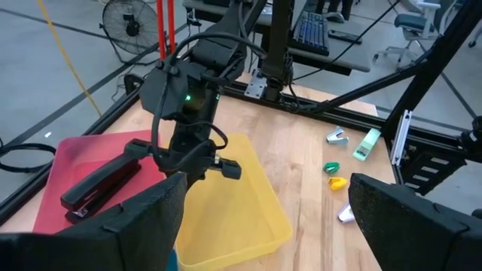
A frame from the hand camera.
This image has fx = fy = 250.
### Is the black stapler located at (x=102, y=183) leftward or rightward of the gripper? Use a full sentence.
To grasp the black stapler located at (x=102, y=183), the jaws have to slide left.

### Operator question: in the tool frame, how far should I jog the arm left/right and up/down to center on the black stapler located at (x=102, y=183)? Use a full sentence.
Aligning the claw with the black stapler located at (x=102, y=183) in the gripper's own frame takes 260 millimetres left and 166 millimetres down.

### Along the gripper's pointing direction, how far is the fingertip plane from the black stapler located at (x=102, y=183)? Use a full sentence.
The approach depth from the fingertips to the black stapler located at (x=102, y=183) is about 279 millimetres.

